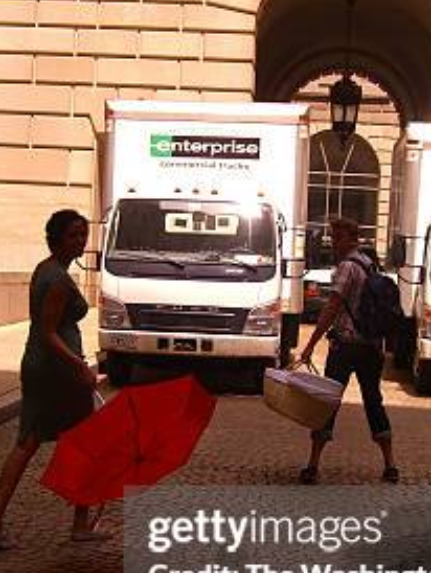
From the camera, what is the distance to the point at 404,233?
18636 mm

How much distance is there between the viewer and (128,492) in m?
9.19

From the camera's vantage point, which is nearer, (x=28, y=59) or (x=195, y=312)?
(x=195, y=312)

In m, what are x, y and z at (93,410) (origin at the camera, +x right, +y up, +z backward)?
(-0.63, -0.64, -7.45)

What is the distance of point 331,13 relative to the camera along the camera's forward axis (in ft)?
116

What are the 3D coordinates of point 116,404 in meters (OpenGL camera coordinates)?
(-0.48, -0.57, -7.01)

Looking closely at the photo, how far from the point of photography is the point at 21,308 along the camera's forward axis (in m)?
25.2

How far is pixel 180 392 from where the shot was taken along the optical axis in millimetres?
7094

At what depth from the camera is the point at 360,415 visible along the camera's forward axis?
14.3 metres

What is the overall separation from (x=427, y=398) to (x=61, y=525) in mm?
9264

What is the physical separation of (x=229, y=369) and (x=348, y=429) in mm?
4028

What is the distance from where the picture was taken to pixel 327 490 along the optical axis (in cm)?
942

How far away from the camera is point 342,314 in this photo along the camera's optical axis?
33.4ft

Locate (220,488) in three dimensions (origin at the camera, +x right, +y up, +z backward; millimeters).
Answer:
(33, -1282, -9187)

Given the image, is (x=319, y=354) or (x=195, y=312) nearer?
(x=195, y=312)

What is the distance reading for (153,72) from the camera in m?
28.6

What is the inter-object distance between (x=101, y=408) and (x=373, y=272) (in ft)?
11.1

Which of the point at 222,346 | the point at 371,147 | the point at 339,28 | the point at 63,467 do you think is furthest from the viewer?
the point at 371,147

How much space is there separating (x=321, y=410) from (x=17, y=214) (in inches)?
793

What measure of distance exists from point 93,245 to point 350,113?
721 cm

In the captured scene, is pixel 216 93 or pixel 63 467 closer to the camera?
pixel 63 467

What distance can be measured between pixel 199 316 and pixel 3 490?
8.62m

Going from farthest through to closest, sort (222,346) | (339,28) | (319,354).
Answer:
(339,28)
(319,354)
(222,346)
